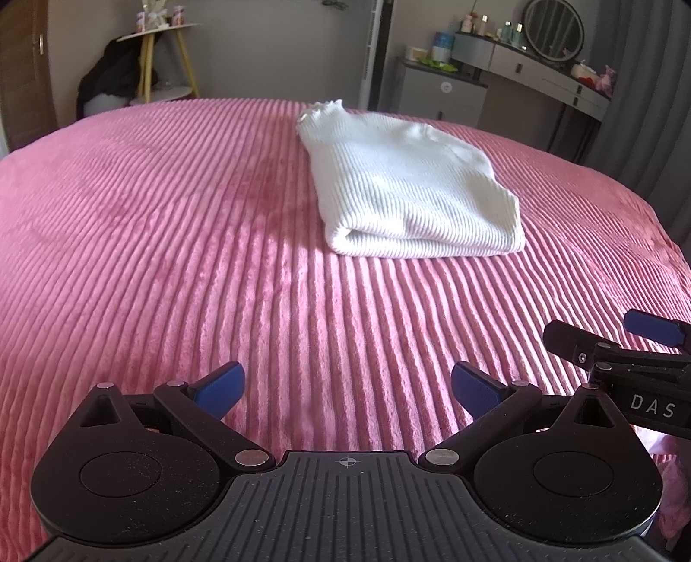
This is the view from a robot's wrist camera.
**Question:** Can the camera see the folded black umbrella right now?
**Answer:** No

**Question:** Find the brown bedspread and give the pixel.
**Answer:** I don't see the brown bedspread anywhere in the frame.

